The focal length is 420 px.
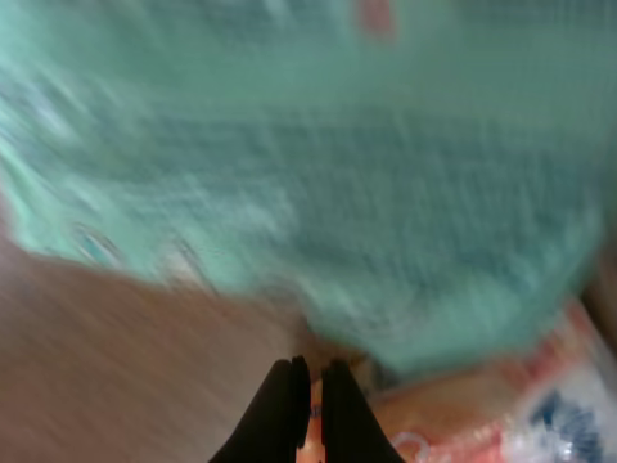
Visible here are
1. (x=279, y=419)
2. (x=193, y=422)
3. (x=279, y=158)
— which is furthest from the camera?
(x=193, y=422)

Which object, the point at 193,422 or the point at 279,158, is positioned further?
the point at 193,422

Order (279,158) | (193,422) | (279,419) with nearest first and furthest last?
1. (279,419)
2. (279,158)
3. (193,422)

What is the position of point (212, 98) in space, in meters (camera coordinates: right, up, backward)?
(-0.020, 0.028, -0.087)

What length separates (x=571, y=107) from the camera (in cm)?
8.0

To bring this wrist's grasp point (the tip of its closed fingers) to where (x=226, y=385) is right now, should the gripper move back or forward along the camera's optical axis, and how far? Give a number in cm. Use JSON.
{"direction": "forward", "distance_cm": 2.7}

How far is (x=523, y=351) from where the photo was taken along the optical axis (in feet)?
0.333

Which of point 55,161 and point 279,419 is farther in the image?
point 55,161

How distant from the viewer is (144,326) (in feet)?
0.390

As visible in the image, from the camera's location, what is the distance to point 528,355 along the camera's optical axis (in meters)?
0.102

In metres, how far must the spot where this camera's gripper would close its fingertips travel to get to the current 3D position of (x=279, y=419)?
0.026

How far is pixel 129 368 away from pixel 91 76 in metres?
0.084

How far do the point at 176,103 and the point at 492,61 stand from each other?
6.4 cm

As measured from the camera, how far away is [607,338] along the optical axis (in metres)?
0.097

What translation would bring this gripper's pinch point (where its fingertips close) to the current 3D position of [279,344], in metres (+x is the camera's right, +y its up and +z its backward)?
(-0.007, 0.004, -0.018)

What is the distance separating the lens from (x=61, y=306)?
12.1 centimetres

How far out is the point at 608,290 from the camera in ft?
0.305

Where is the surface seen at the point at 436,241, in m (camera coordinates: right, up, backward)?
(0.028, -0.002, -0.093)

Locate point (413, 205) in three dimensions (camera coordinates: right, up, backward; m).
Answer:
(0.023, 0.006, -0.091)

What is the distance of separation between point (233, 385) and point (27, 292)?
0.067m

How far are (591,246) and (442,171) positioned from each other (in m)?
0.037

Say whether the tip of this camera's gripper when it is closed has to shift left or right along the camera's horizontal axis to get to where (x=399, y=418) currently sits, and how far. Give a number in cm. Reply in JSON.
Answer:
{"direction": "right", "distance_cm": 2.5}

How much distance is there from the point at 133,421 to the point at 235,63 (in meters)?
0.117

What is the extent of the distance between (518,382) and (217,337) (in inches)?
3.12

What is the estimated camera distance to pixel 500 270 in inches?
3.70

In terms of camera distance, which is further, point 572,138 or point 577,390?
point 577,390

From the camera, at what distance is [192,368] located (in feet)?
0.400
